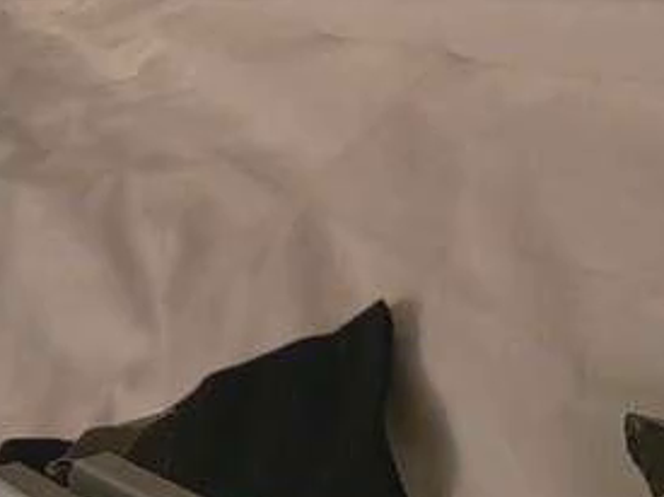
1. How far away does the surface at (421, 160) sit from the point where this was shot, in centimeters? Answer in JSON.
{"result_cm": 36.8}
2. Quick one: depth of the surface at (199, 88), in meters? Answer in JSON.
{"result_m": 0.605}
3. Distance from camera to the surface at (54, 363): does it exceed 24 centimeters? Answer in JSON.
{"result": true}
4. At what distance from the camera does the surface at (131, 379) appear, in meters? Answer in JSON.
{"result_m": 0.409}
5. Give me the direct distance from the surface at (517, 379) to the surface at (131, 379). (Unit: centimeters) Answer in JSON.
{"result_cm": 19.5}
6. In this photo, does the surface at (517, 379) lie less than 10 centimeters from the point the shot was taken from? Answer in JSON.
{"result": false}
